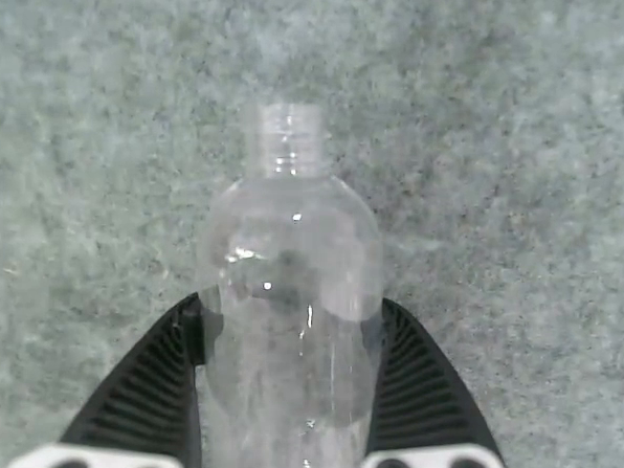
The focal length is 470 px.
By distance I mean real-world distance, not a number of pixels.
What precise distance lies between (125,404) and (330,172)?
0.074 m

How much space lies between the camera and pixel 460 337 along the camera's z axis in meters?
0.145

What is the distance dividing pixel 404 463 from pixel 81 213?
0.101m

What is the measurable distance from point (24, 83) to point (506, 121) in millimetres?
130

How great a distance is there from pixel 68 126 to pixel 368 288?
0.294 ft

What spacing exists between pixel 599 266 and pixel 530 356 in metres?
0.035

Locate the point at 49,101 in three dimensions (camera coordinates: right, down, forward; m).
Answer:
(-0.068, -0.034, 0.122)

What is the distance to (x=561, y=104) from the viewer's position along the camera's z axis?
135mm

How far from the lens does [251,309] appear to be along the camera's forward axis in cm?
12.5

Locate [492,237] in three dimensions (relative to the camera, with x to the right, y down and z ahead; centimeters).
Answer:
(5.4, 0.1, 14.0)

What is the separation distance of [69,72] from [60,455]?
0.093m

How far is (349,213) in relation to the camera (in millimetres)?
127

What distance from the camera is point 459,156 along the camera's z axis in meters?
0.135

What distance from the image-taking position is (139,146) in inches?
4.96

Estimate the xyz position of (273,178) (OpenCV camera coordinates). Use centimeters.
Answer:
(-1.0, -1.4, 12.3)

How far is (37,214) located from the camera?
12.6 cm

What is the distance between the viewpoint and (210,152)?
12.8 centimetres

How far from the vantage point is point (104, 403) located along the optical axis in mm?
87
